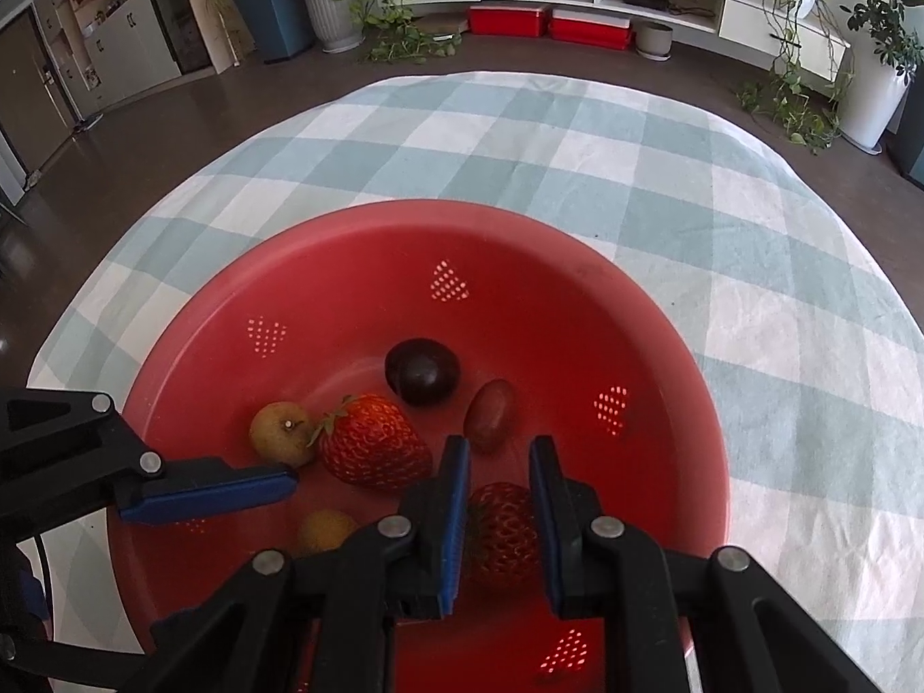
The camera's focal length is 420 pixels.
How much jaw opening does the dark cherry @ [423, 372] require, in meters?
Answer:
It measures about 0.03 meters.
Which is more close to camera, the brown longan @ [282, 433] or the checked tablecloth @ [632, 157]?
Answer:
It's the brown longan.
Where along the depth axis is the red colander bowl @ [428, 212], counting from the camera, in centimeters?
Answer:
Approximately 15 centimeters.
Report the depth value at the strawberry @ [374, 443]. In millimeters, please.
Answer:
The depth is 131 millimeters.
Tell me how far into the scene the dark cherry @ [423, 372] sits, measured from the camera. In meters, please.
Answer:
I'd estimate 0.15 meters.
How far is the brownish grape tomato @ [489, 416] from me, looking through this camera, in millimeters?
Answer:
Estimated at 149 millimeters.
